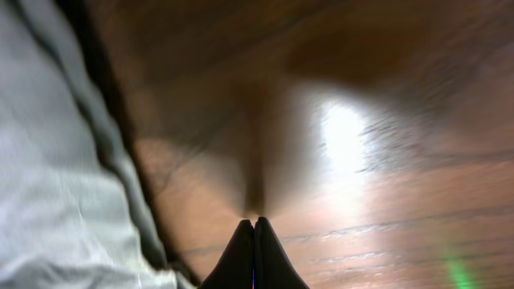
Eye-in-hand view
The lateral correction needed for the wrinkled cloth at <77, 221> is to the left.
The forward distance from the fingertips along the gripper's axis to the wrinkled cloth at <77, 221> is 0.9 cm.
